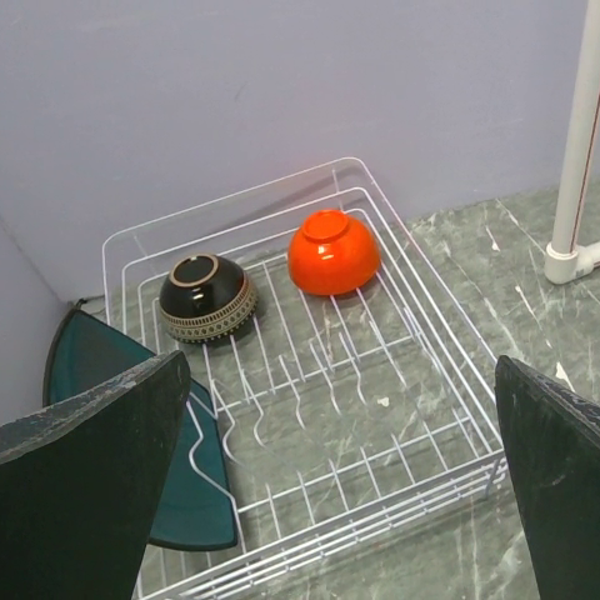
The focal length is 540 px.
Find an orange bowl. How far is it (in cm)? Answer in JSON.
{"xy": [331, 256], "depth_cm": 59.2}
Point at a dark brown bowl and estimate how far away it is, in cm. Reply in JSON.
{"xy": [206, 299], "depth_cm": 57.1}
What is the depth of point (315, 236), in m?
0.596
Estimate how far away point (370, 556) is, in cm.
44.3
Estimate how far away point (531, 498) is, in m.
0.117
